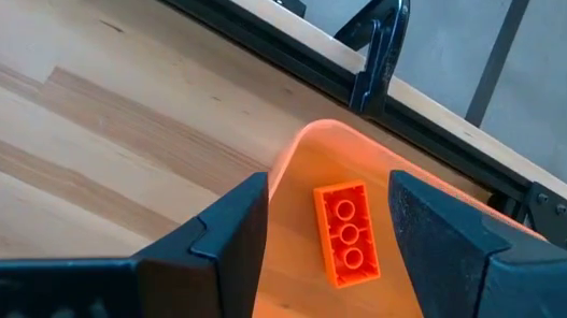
which way do i move the gripper sideways to get away from the orange block located at [346, 233]? Answer: Left
In the image, should the orange block located at [346, 233] move up or down to reach the orange tray located at [331, 156]? Answer: Up
Would the fingertips go beyond being level with the orange block located at [346, 233] if the gripper moved 200 mm the way it points? Yes or no? Answer: Yes
